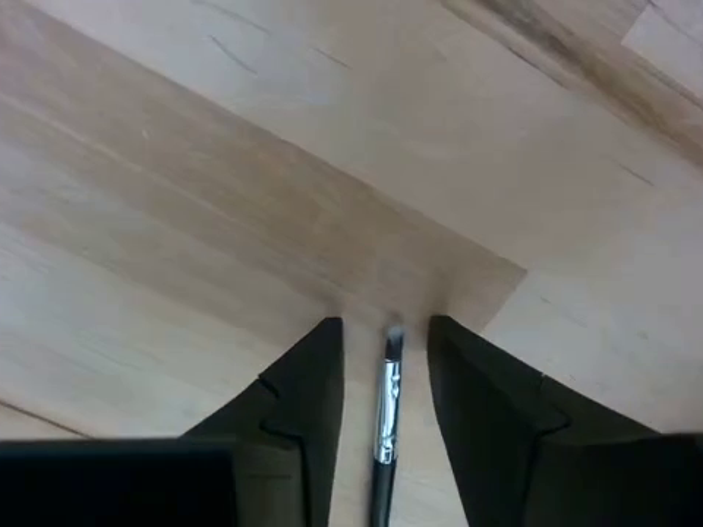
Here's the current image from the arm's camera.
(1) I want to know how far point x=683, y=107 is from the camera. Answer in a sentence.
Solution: I'd say 7.9cm.
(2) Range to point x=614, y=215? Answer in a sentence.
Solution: I'd say 8.8cm.
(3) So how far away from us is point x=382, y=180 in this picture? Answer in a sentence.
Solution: I'd say 8.7cm.
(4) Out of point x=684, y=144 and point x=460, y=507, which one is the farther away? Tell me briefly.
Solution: Farther: point x=460, y=507
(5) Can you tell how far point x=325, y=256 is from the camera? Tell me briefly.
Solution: Somewhere near 9.4cm.
